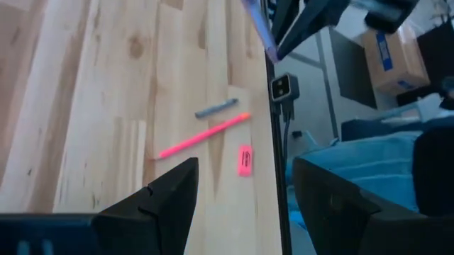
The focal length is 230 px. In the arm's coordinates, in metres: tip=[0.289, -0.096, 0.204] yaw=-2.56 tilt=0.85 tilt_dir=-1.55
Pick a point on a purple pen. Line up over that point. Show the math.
Purple pen: at (268, 39)
Going straight down, the gripper lands at: (145, 195)
Error right in the image: about 0.060 m
Error up in the image: about 0.137 m
Image right, in the arm's axes = (cos(yaw), sin(yaw)) = (cos(-2.56), sin(-2.56)) = (-0.836, -0.549)
Image up, in the arm's axes = (-sin(yaw), cos(yaw)) = (0.549, -0.836)
Move = error right * image right + error up * image up = 0.060 * (-0.836, -0.549) + 0.137 * (0.549, -0.836) = (0.025, -0.147) m
New position = tip + move = (0.289, -0.096) + (0.025, -0.147) = (0.314, -0.243) m
Length of the move = sqrt(0.025^2 + (-0.147)^2) = 0.149 m
Already lined up (within 0.02 m)? 0.149 >= 0.02, so no
